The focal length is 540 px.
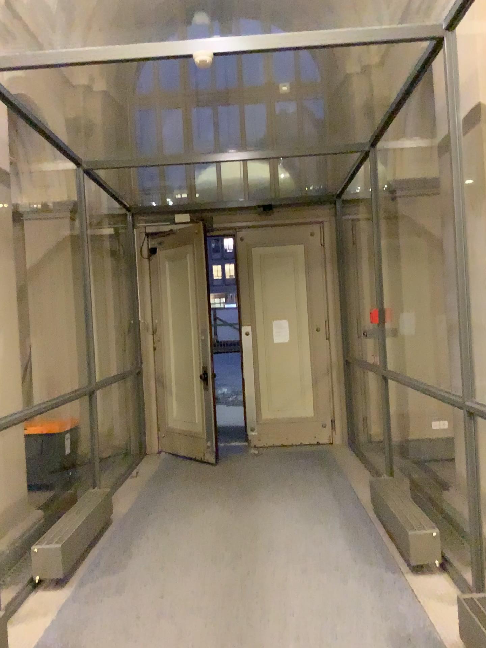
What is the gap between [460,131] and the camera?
9.93 feet

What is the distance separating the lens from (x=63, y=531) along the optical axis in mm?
3648

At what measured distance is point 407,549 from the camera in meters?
3.42

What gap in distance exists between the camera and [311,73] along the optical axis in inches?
141

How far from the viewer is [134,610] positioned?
3051 mm

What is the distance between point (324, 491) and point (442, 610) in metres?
2.08

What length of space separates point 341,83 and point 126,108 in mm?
1583

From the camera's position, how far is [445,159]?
9.80ft

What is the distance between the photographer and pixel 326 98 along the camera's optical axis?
13.2 ft

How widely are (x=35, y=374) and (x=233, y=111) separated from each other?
275 centimetres

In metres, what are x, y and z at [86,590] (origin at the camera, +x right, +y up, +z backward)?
(-0.96, -1.68, -3.31)

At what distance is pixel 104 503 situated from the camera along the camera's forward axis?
4.24 m

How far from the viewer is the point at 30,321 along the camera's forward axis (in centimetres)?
455

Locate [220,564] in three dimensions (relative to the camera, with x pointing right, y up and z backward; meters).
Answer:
(-0.14, -1.64, -3.56)

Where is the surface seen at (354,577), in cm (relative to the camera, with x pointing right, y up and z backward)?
(69, -160, -331)

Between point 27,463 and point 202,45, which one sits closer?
point 202,45

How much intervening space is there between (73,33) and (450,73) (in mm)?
2129

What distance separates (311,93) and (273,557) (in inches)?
129

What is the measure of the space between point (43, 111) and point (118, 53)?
3.53ft
